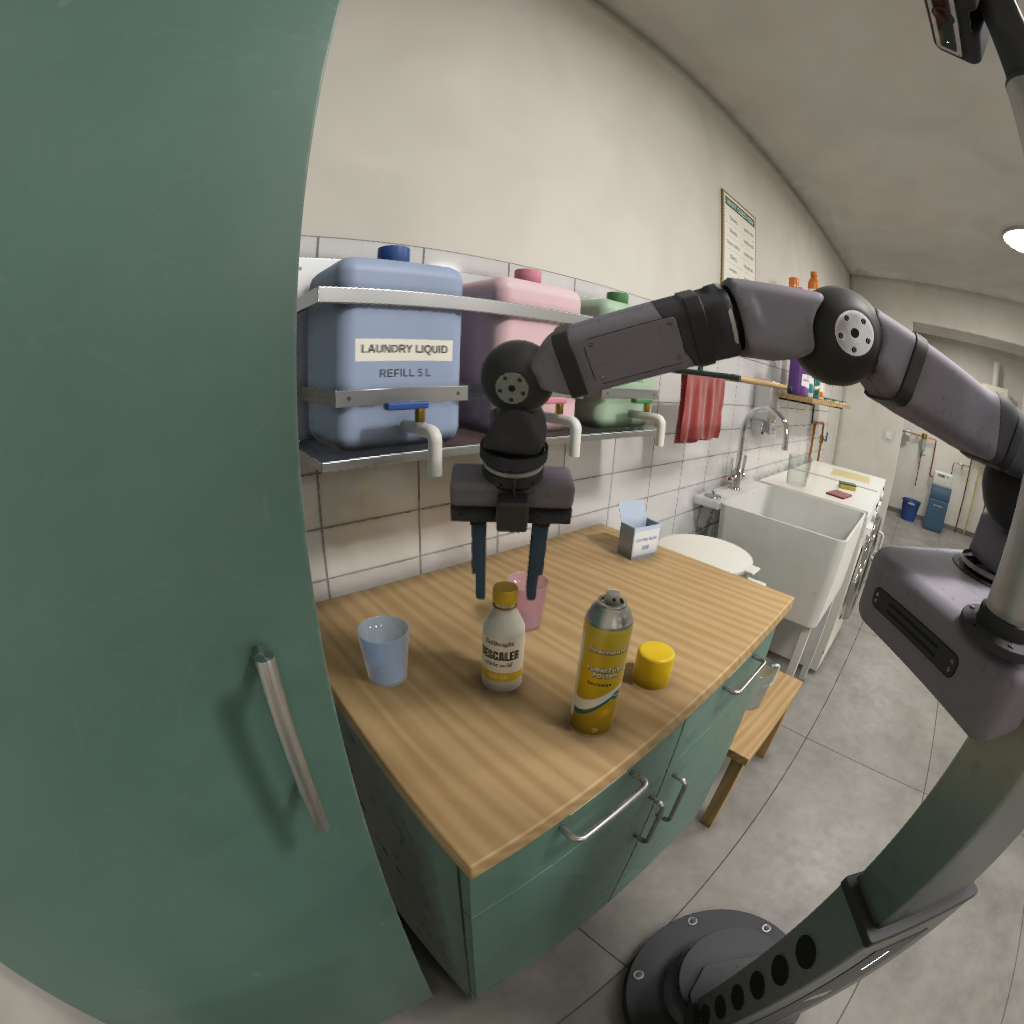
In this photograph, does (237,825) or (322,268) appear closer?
(237,825)

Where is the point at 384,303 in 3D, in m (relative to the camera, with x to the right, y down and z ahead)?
(-0.166, -0.271, 0.547)

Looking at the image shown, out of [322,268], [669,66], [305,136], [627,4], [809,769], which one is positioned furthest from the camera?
[809,769]

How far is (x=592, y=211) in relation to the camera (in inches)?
37.86

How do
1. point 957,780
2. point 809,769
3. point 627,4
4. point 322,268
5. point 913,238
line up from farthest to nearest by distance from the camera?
point 913,238 → point 809,769 → point 627,4 → point 322,268 → point 957,780

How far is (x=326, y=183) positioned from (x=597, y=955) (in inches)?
68.41

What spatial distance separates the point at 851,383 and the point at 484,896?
0.674m

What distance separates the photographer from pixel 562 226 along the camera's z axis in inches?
36.22

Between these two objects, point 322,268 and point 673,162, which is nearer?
point 322,268

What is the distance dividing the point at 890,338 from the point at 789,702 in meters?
1.336

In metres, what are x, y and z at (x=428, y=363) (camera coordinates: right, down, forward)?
(-0.117, -0.209, 0.623)

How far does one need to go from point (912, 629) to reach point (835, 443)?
399.8 cm

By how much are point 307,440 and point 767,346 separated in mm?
658

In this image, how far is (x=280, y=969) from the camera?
12.62 inches

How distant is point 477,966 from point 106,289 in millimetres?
963

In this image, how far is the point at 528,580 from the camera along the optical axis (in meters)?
0.564

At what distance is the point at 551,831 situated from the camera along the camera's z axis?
1.534ft

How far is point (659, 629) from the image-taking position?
76.7 cm

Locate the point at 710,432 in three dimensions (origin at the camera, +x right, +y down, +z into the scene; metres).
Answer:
(0.601, -0.241, 1.306)

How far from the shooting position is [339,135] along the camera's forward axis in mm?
564

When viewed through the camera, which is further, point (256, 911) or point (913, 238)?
point (913, 238)

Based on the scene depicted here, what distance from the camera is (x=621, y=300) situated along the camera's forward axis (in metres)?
0.890

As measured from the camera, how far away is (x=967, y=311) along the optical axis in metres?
2.151
